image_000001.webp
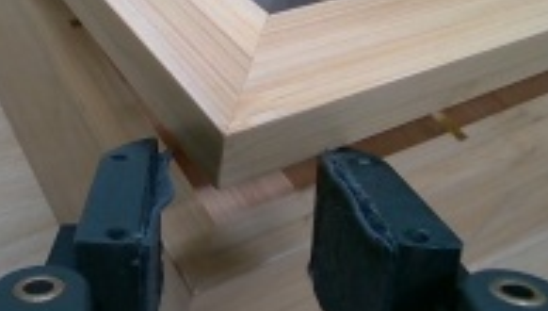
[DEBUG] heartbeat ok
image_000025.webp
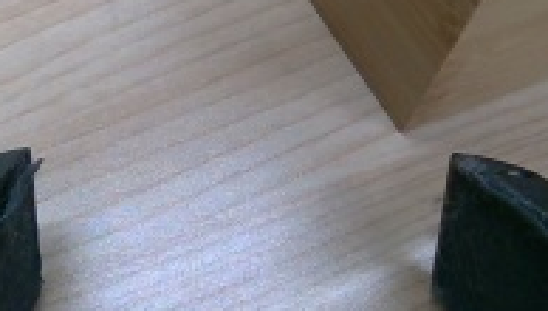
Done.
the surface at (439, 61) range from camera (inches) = 4.2
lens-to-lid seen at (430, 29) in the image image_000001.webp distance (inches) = 4.5
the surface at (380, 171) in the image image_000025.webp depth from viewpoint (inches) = 4.7
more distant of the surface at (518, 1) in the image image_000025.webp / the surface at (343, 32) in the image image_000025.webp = surface at (343, 32) in the image image_000025.webp
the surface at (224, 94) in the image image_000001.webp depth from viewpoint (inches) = 3.6
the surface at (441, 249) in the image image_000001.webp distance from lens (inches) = 3.0
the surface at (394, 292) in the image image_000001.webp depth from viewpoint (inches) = 3.1
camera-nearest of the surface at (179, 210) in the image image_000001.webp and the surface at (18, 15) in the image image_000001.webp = surface at (179, 210) in the image image_000001.webp
